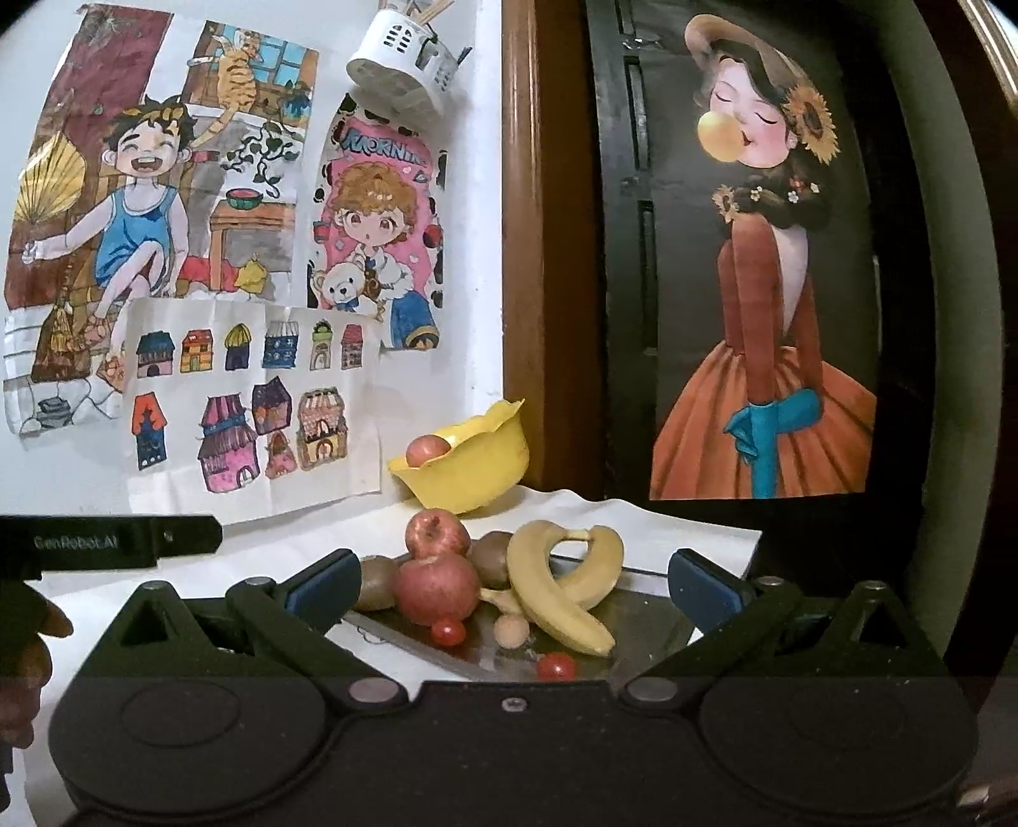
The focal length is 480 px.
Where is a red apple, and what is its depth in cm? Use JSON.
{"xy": [436, 532], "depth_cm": 45.9}
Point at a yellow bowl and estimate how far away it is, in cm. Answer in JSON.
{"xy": [489, 457], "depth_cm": 59.4}
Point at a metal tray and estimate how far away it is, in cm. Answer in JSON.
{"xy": [648, 627], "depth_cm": 35.0}
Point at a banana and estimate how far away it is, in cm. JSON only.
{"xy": [542, 598], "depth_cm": 33.6}
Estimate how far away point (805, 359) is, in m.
0.90
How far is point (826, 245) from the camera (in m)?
0.85
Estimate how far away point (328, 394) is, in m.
0.60
